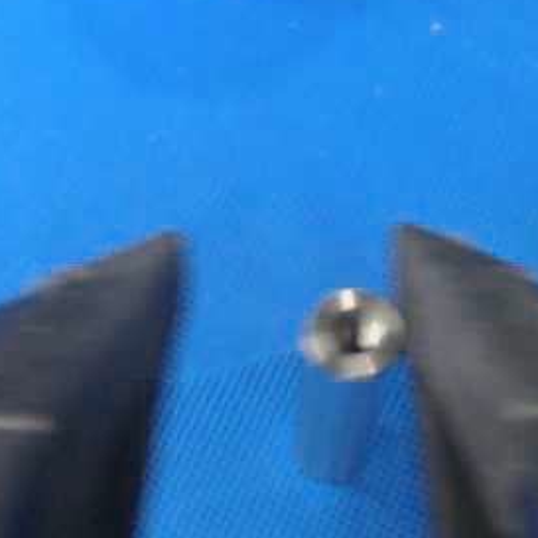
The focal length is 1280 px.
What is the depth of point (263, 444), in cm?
19.6
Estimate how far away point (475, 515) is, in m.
0.12
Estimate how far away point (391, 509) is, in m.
0.19
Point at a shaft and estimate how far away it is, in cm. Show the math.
Position in the image: (347, 381)
Opposite edges: (301, 372), (378, 397)
Size in the image = sqrt((378 - 301)^2 + (397 - 372)^2) = 81 px
True size ≈ 1.0 cm
Depth = focal length * true size / size in the image = 1280 * 1.0 / 81 = 15.8 cm
